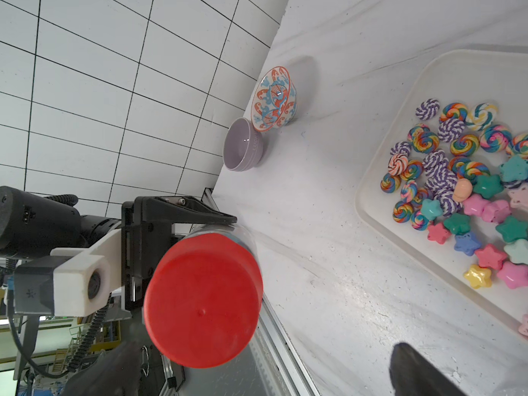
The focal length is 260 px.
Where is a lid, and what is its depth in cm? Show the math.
Position in the image: (204, 295)
Edges: (152, 277), (256, 324)
Size in the image = sqrt((256 - 152)^2 + (324 - 277)^2) = 114 px
True size ≈ 6.2 cm
Depth = focal length * true size / size in the image = 260 * 6.2 / 114 = 14.1 cm
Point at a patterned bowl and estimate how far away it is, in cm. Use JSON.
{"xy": [275, 97], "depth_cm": 55.8}
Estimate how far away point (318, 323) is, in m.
0.42
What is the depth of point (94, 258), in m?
0.18
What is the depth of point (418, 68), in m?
0.34
